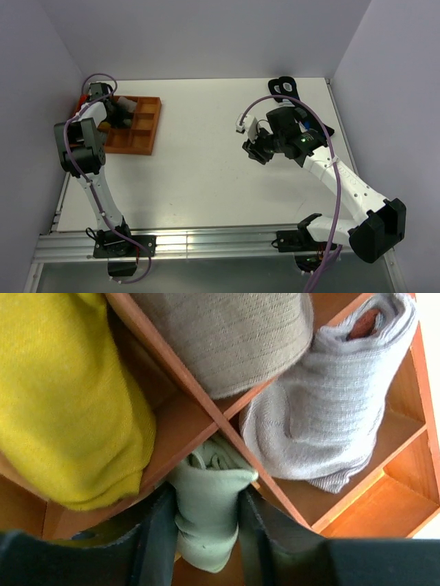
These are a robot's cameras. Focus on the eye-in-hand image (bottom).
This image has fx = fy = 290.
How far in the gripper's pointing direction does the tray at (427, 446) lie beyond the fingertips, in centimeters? Around 2 centimeters to go.
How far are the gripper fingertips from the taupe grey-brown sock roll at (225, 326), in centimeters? I estimate 9 centimeters.
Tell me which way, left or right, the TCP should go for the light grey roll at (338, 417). Confirmed: right.
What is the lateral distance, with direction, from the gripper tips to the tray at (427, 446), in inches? 5 inches right to line up with the tray at (427, 446).
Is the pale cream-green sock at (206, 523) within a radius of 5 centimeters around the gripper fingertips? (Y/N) Y
